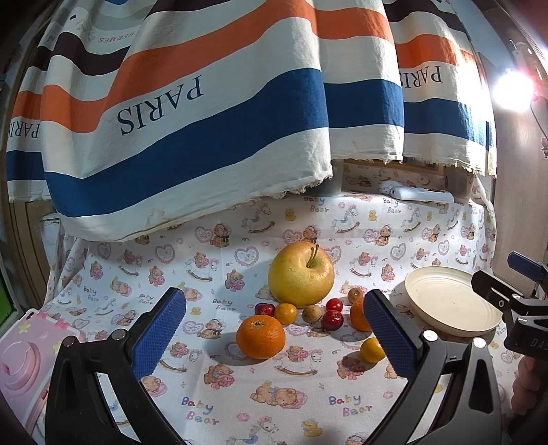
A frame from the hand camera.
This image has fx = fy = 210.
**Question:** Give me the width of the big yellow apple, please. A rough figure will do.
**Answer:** 8 centimeters

